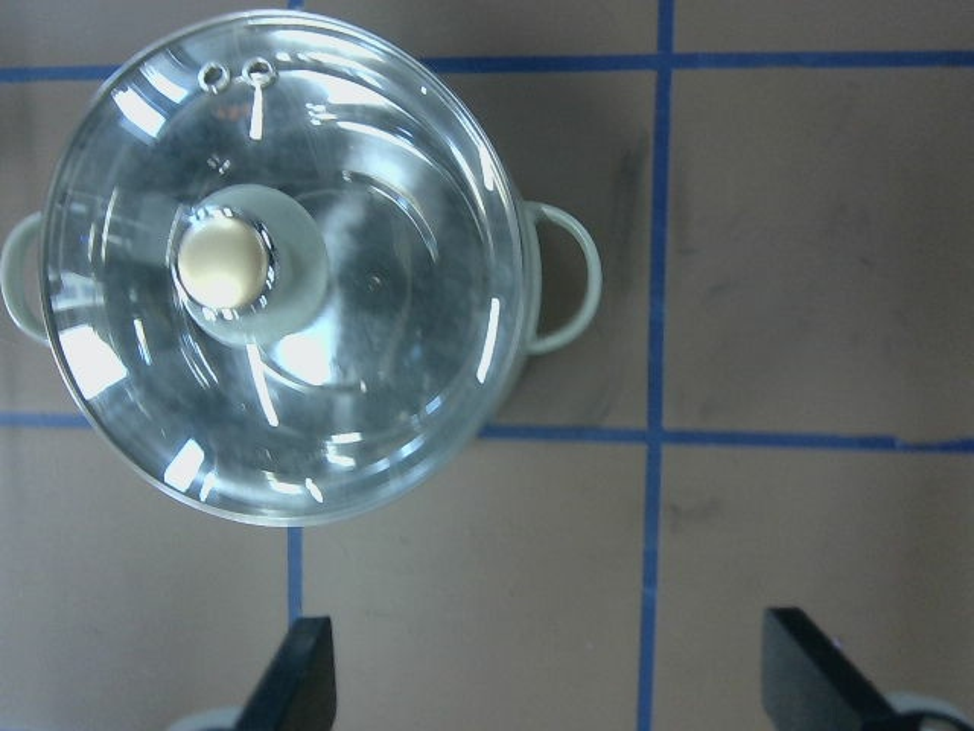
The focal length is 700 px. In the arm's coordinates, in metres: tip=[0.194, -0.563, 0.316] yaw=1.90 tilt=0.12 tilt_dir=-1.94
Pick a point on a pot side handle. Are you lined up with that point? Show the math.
Pot side handle: at (25, 235)
Spot straight below the gripper: (553, 443)
Offset right in the picture ≈ -0.293 m
Offset up in the picture ≈ 0.134 m
Picture right, in the arm's axes = (cos(yaw), sin(yaw)) = (cos(1.90), sin(1.90)) = (-0.323, 0.946)
Picture up, in the arm's axes = (-sin(yaw), cos(yaw)) = (-0.946, -0.323)
Move = offset right × picture right + offset up × picture up = -0.293 × (-0.323, 0.946) + 0.134 × (-0.946, -0.323) = (-0.032, -0.320) m
Goal = tip + move = (0.194, -0.563) + (-0.032, -0.320) = (0.162, -0.883) m
Length of the move = √((-0.032)² + (-0.320)²) = 0.322 m
Lined up (within 0.02 m)? 0.322 ≥ 0.02, so no
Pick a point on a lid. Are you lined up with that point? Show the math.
Lid: at (285, 303)
Spot straight below the gripper: (553, 443)
Offset right in the picture ≈ -0.103 m
Offset up in the picture ≈ 0.083 m
Picture right, in the arm's axes = (cos(yaw), sin(yaw)) = (cos(1.90), sin(1.90)) = (-0.323, 0.946)
Picture up, in the arm's axes = (-sin(yaw), cos(yaw)) = (-0.946, -0.323)
Move = offset right × picture right + offset up × picture up = -0.103 × (-0.323, 0.946) + 0.083 × (-0.946, -0.323) = (-0.045, -0.124) m
Goal = tip + move = (0.194, -0.563) + (-0.045, -0.124) = (0.149, -0.687) m
Length of the move = √((-0.045)² + (-0.124)²) = 0.132 m
Lined up (within 0.02 m)? 0.132 ≥ 0.02, so no
